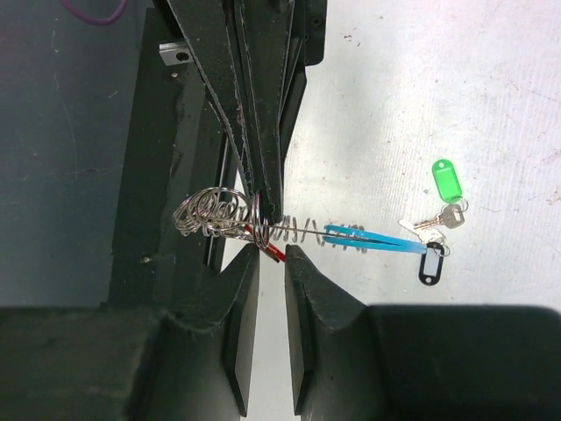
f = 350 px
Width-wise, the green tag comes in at 2.2cm.
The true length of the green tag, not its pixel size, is 4.9cm.
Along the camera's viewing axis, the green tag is 37.7cm out.
